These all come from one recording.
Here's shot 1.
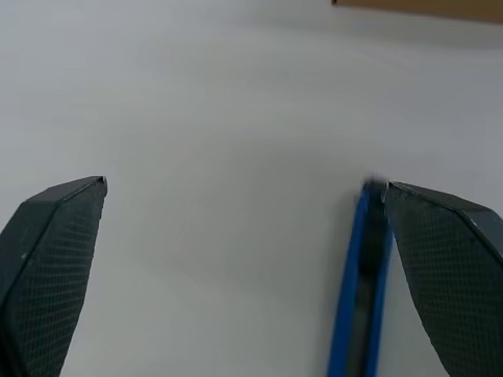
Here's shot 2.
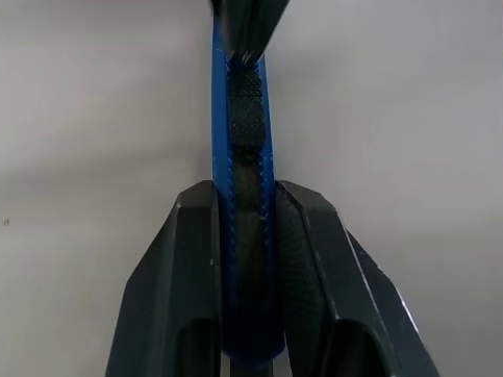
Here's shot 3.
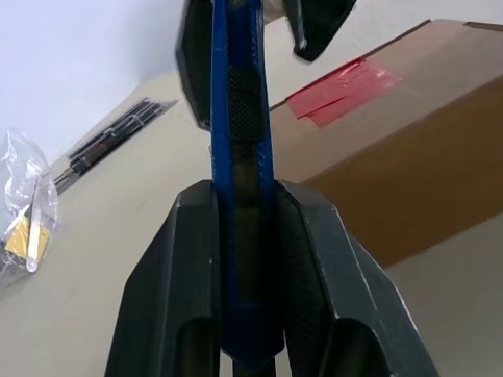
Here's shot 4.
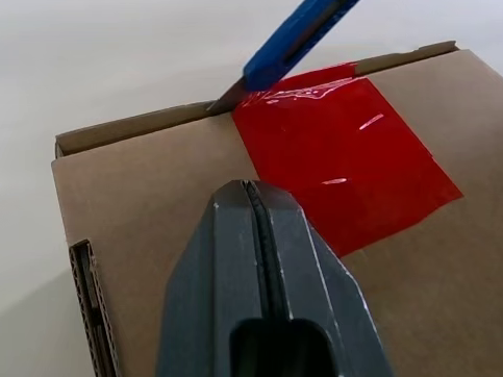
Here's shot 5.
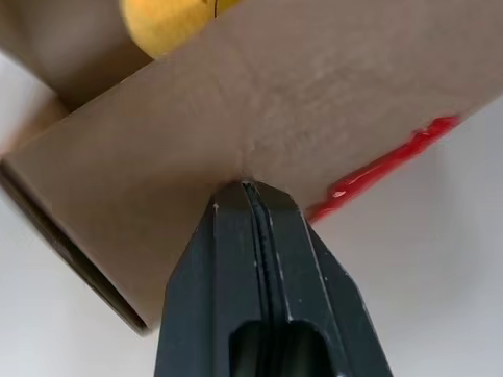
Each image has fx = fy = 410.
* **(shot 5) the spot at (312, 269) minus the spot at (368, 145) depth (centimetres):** -3.6
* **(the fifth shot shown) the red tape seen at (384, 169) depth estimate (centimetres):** 10.7
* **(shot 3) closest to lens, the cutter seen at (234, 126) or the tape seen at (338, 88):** cutter
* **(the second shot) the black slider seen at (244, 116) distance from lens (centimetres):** 9.8
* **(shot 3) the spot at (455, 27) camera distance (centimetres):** 23.0
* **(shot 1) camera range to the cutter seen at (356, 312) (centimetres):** 15.2
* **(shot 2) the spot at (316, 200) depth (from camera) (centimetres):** 8.3
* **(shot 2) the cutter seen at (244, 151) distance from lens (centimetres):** 9.4
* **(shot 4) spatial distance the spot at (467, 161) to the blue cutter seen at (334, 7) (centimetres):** 6.1
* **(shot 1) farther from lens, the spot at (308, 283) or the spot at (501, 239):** spot at (308, 283)
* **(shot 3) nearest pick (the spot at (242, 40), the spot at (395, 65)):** spot at (242, 40)
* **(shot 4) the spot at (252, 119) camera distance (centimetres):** 12.4
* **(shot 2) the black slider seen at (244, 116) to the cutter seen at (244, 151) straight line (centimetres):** 0.9
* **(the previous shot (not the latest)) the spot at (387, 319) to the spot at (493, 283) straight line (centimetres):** 3.0
